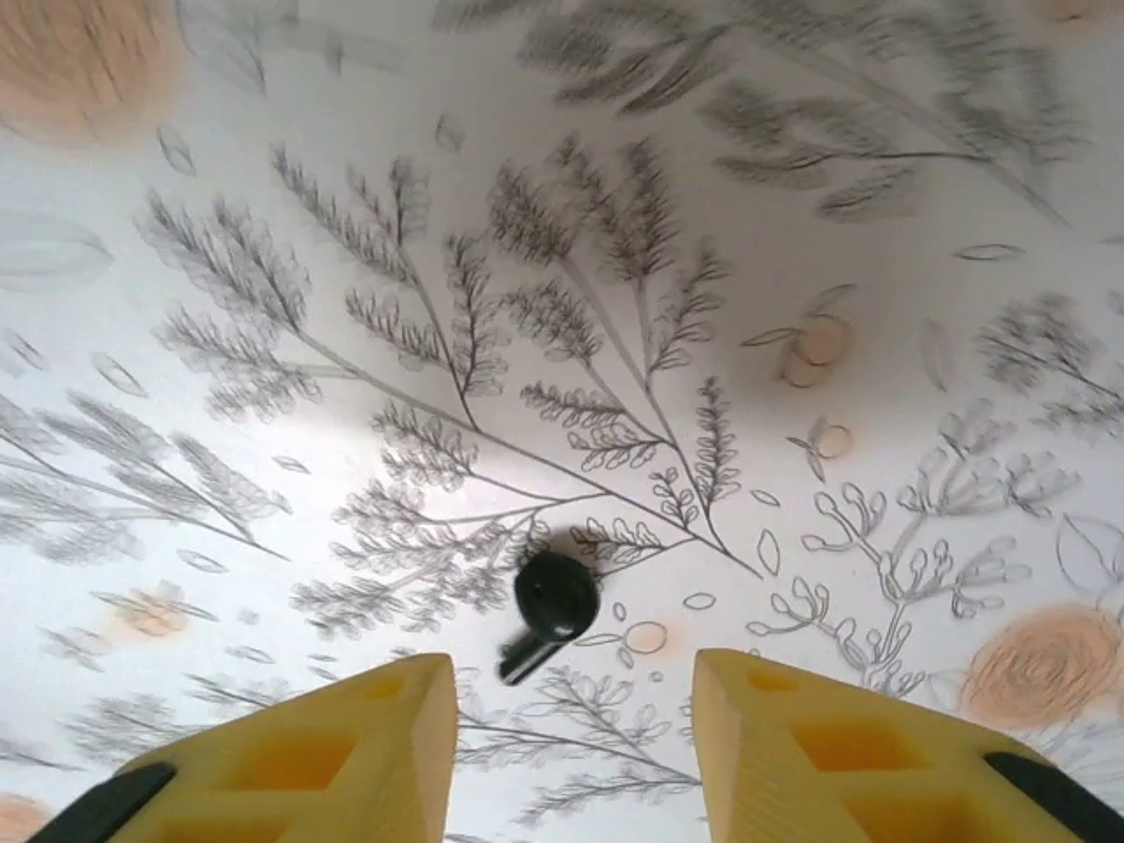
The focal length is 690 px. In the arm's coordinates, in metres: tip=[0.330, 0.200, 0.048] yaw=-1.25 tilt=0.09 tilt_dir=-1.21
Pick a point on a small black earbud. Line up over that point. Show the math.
Small black earbud: at (555, 589)
Going straight down, the gripper lands at: (552, 527)
Gap right in the image ≈ -0.001 m
Gap up in the image ≈ -0.008 m
Image right, in the arm's axes = (cos(yaw), sin(yaw)) = (cos(-1.25), sin(-1.25)) = (0.315, -0.949)
Image up, in the arm's axes = (-sin(yaw), cos(yaw)) = (0.949, 0.315)
Move = gap right × image right + gap up × image up = -0.001 × (0.315, -0.949) + (-0.008) × (0.949, 0.315) = (-0.008, -0.002) m
New position = tip + move = (0.330, 0.200) + (-0.008, -0.002) = (0.322, 0.198) m
Length of the move = √((-0.008)² + (-0.002)²) = 0.008 m
Already lined up (within 0.02 m)? 0.008 < 0.02, so yes
